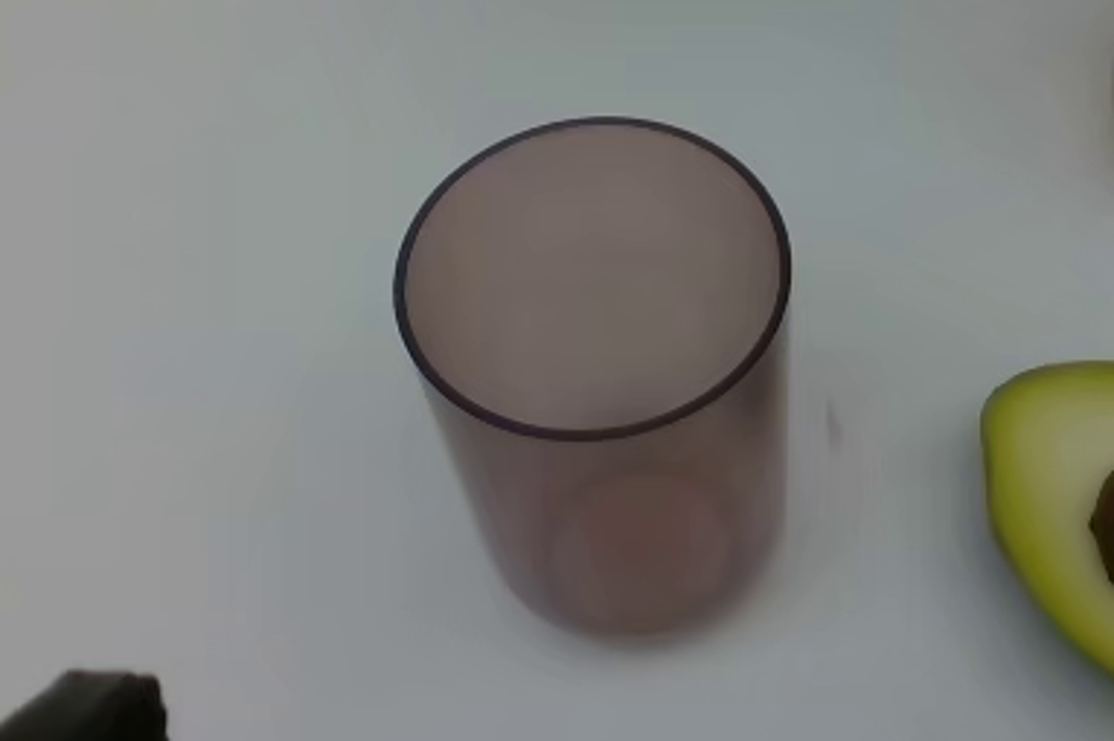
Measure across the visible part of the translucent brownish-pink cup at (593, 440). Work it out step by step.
Real span: about 10.9 cm
Opposite edges: (593, 120), (593, 632)
Span in pixels = 632 - 120 = 512 px
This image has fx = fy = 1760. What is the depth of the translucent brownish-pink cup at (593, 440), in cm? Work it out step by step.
Depth = focal length * real span / span in pixels = 1760 * 10.9 / 512 = 37.5 cm
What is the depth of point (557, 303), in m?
0.374
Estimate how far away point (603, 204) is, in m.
0.357
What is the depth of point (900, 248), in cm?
44.0
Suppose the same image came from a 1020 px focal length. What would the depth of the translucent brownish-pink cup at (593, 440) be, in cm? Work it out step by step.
Depth = focal length * real span / span in pixels = 1020 * 10.9 / 512 = 21.7 cm
